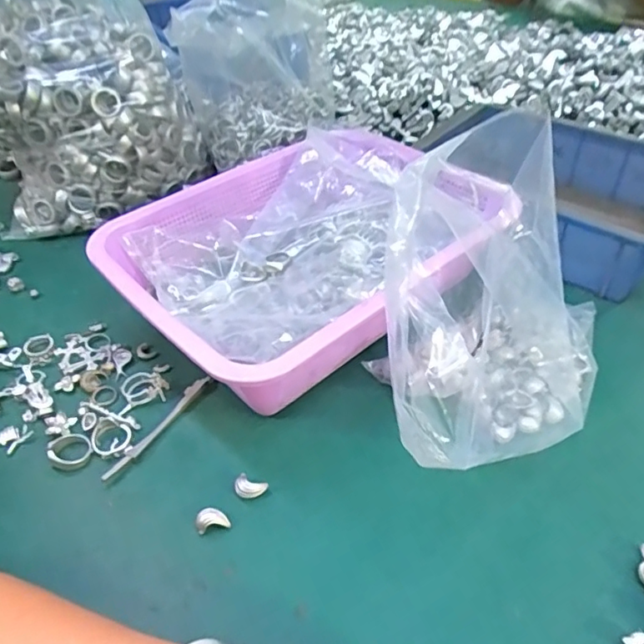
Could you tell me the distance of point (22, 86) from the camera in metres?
0.48

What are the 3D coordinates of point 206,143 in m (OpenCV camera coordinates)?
(-0.126, -0.194, 0.600)

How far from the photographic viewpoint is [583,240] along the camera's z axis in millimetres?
460

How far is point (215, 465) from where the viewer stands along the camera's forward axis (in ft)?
1.20

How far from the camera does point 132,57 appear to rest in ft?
1.75

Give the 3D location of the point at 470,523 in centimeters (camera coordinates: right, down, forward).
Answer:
(9.0, 12.2, 33.4)

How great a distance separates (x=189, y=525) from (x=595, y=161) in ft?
1.72

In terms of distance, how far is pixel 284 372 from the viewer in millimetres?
323

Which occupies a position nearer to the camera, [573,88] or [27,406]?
[27,406]

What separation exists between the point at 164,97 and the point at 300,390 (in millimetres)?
334

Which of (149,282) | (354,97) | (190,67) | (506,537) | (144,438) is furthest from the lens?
(354,97)

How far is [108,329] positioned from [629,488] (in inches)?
15.79

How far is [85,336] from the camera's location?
45.0 centimetres

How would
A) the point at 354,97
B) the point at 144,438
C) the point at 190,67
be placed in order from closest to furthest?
the point at 144,438, the point at 190,67, the point at 354,97

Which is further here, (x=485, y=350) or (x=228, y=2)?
(x=228, y=2)

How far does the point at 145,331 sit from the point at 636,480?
37.1 cm

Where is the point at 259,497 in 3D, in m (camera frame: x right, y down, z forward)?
(-0.040, 0.111, 0.348)

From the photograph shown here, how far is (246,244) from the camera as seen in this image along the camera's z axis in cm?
48.5

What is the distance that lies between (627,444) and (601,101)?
0.46 metres

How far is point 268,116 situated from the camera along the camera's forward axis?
582 mm

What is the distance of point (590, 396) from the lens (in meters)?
0.39

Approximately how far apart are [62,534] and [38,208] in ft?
1.16

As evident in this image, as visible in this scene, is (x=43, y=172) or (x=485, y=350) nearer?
(x=485, y=350)
